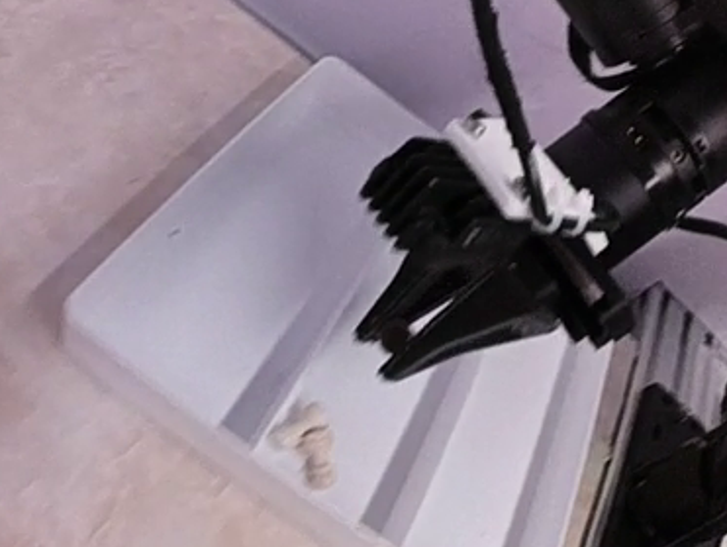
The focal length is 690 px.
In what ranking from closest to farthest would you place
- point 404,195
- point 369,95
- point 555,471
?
point 404,195
point 555,471
point 369,95

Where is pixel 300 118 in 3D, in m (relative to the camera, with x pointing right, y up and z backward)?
(-0.042, 0.103, -0.453)

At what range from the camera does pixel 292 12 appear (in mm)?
570

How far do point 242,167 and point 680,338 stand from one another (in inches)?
15.30

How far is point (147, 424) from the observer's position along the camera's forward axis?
0.990ft

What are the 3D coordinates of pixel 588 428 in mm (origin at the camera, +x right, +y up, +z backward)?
(132, -90, -384)

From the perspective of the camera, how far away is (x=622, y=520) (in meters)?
0.398

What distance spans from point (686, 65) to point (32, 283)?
30.5cm

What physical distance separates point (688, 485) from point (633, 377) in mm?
129

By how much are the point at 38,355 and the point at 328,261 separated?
0.570 ft

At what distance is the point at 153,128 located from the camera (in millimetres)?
395

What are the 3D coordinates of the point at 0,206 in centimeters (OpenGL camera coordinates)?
(-18.5, 3.6, -32.0)

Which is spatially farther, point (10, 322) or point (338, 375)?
point (338, 375)

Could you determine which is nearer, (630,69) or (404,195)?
(404,195)

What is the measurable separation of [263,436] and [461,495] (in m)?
0.114

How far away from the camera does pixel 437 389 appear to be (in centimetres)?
39.0

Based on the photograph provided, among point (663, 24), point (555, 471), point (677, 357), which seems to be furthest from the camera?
point (677, 357)

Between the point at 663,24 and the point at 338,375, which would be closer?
the point at 663,24

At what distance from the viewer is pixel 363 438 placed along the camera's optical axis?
0.349 meters

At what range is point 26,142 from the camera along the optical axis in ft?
1.136

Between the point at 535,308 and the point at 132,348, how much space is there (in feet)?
0.611

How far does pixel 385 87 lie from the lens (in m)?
0.579

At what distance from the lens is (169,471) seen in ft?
0.967
